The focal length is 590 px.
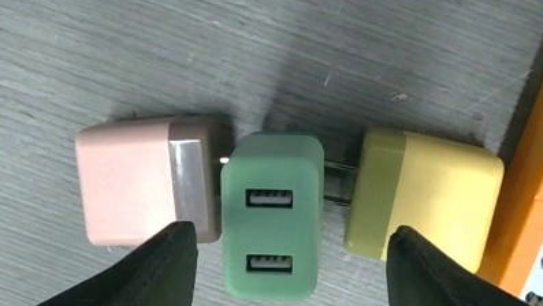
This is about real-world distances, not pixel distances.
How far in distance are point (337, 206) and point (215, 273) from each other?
0.053 metres

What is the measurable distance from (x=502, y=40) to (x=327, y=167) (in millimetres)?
74

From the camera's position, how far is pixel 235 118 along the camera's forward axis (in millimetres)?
213

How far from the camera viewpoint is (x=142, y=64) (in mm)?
213

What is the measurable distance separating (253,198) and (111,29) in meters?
0.094

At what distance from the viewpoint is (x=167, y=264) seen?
0.383 ft

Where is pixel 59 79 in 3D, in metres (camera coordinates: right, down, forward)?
(-0.076, -0.026, 0.217)

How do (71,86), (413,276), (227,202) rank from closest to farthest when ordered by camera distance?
(413,276), (227,202), (71,86)

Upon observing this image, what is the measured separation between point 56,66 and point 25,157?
1.45 inches

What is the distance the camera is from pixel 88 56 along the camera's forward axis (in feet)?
0.704

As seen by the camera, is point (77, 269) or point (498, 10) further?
point (77, 269)

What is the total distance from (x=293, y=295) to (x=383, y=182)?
0.048m

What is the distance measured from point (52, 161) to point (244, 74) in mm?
79

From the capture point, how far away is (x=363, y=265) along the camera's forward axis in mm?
217

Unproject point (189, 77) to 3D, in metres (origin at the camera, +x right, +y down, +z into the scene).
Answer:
(-0.029, -0.027, 0.212)

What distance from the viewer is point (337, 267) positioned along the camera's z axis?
21.8cm

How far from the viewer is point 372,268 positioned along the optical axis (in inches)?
8.54

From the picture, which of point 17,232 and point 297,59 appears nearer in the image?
point 297,59

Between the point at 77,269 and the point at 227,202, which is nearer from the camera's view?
the point at 227,202

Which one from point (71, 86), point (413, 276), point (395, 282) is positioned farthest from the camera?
point (71, 86)

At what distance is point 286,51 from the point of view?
20.6cm

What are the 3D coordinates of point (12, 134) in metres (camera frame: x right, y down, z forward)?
(-0.095, -0.007, 0.223)

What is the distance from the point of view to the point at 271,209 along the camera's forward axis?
154 mm
